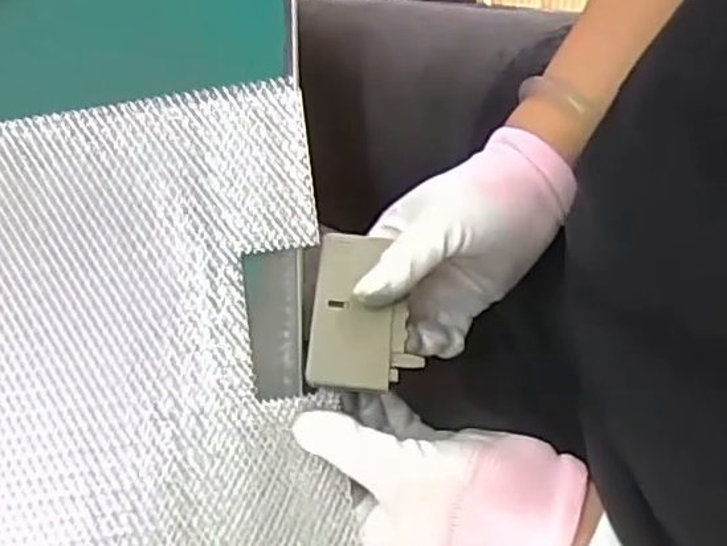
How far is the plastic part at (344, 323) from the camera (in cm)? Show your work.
Endpoints: (364, 236), (364, 392)
True span ~ 8.1 cm
Apparent span = 392 - 236 = 156 px
Focal length ~ 760 px
Distance from the camera = focal length * true span / apparent span = 760 * 8.1 / 156 = 39.5 cm
